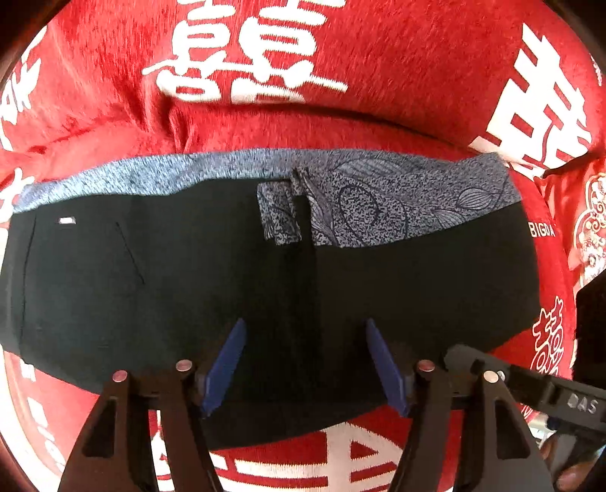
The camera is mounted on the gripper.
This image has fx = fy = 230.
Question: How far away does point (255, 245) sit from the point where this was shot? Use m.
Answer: 0.164 m

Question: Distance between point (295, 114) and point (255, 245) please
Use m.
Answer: 0.175 m

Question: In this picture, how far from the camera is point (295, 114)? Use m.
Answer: 0.237 m

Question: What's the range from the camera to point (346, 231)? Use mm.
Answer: 162 mm

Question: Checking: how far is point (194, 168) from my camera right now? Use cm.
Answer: 18.8 cm

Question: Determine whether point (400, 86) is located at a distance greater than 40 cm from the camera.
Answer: No

